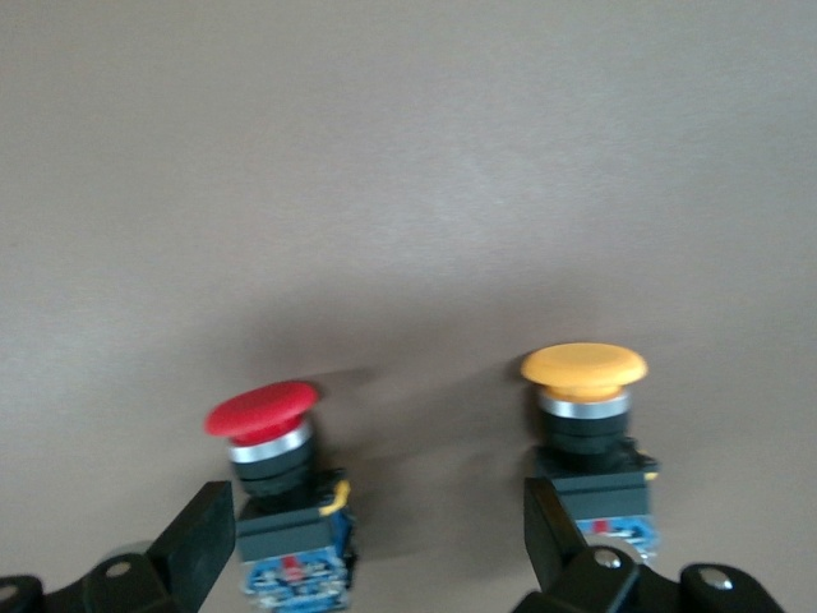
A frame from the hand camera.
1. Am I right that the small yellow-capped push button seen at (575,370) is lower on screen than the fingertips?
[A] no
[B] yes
[A]
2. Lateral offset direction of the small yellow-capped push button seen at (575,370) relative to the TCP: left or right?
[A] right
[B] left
[A]
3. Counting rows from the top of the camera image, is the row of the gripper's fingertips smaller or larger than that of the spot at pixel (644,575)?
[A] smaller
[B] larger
[A]
